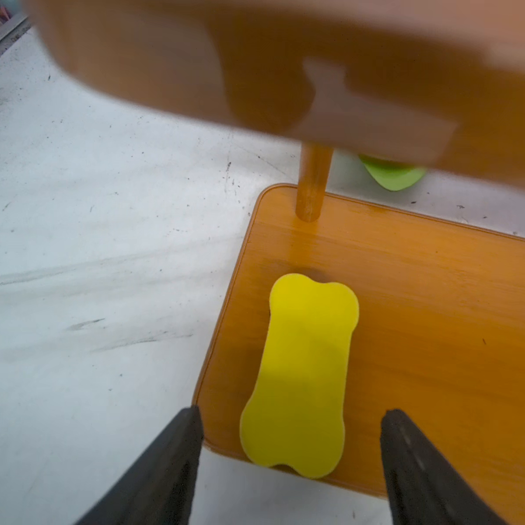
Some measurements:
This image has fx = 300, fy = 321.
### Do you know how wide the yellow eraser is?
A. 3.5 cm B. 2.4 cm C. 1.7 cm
A

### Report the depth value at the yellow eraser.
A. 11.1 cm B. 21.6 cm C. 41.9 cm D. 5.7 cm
A

